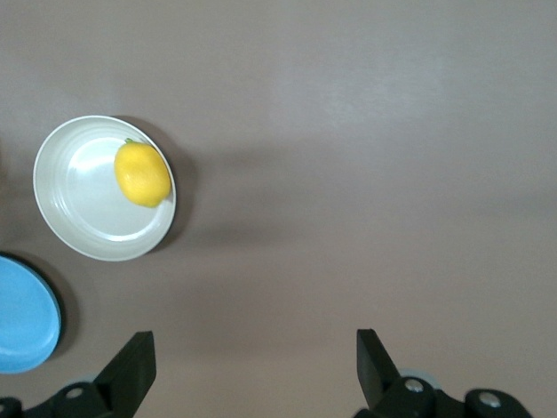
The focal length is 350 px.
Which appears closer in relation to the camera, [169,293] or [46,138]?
[46,138]

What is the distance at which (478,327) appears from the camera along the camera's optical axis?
48.0 centimetres

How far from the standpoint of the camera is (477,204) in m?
0.447

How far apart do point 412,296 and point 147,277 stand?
0.382 meters

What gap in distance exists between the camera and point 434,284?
47.3 centimetres

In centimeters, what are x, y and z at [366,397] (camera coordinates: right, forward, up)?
(3.4, 13.3, -7.4)

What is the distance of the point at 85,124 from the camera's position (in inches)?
17.33

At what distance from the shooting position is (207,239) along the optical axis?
1.594ft

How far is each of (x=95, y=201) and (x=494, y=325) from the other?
58.3cm

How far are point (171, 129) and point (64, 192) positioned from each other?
0.567 ft

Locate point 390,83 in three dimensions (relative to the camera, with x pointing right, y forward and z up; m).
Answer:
(0.137, 0.420, 0.154)

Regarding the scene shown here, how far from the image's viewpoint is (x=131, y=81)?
44.6 cm

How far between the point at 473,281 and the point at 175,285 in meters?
0.421

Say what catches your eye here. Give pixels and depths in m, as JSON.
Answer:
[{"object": "lemon", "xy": [142, 172], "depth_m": 0.397}]

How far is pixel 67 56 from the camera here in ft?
1.461

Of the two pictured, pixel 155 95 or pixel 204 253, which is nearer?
pixel 155 95

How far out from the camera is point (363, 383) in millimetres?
137

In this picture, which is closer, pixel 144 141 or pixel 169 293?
pixel 144 141
